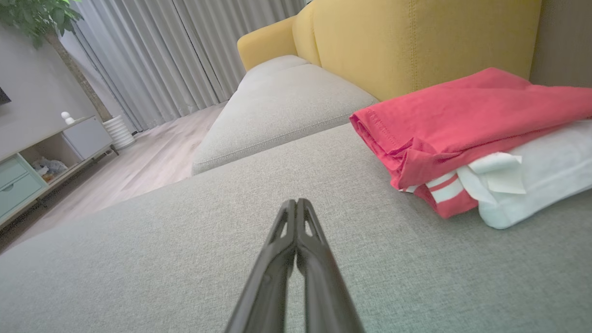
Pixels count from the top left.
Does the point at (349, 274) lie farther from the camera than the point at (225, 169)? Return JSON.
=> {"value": false}
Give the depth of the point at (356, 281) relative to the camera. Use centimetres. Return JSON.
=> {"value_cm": 16.3}
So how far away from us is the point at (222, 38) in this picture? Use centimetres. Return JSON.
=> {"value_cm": 327.1}
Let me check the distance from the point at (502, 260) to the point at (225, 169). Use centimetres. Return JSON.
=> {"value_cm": 37.4}
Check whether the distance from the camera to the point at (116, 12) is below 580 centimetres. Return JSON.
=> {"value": true}
